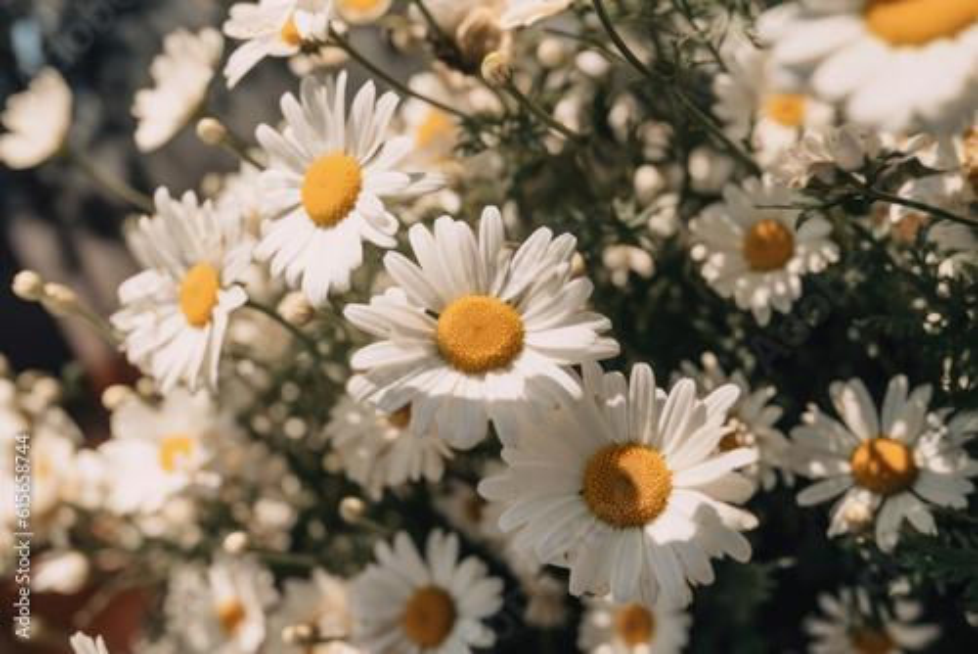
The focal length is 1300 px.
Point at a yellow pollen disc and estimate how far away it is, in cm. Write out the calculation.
Position in the image: (626, 484)
Opposite edges: (583, 482), (671, 488)
Size in the image = sqrt((671 - 583)^2 + (488 - 482)^2) = 88 px
True size: about 1.4 cm
Distance from the camera = focal length * true size / size in the image = 1300 * 1.4 / 88 = 20.7 cm
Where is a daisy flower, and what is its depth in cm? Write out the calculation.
Position in the image: (628, 488)
Opposite edges: (480, 490), (752, 488)
Size in the image = sqrt((752 - 480)^2 + (490 - 488)^2) = 272 px
True size: about 4.1 cm
Distance from the camera = focal length * true size / size in the image = 1300 * 4.1 / 272 = 19.6 cm
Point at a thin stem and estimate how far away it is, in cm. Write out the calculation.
Position in the image: (390, 79)
Opposite edges: (331, 36), (466, 116)
Size in the image = sqrt((466 - 331)^2 + (116 - 36)^2) = 157 px
True size: about 2.5 cm
Distance from the camera = focal length * true size / size in the image = 1300 * 2.5 / 157 = 20.7 cm
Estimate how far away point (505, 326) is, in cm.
19.8
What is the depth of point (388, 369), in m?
0.195
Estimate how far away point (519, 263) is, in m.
0.196
